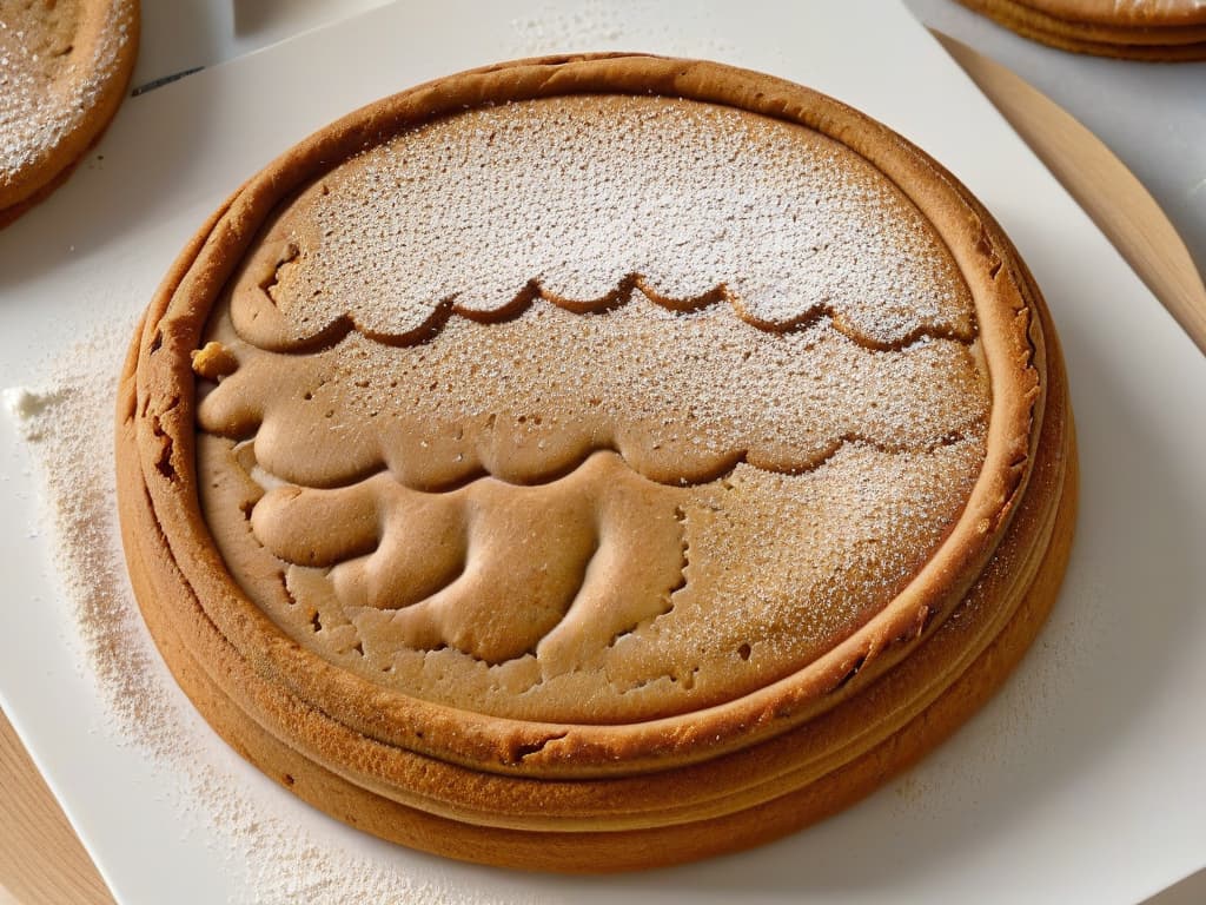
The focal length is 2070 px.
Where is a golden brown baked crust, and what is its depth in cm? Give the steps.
Pixel: (610, 759)
Endpoints: (140, 586), (1066, 535)
Size in pixels = √((1066 − 140)² + (586 − 535)²) = 927 px
True size ≈ 19.5 cm
Depth = focal length × true size ÷ size in pixels = 2070 × 19.5 ÷ 927 = 43.5 cm
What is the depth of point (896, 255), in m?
0.477
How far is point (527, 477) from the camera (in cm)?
44.9
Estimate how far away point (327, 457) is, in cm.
45.2
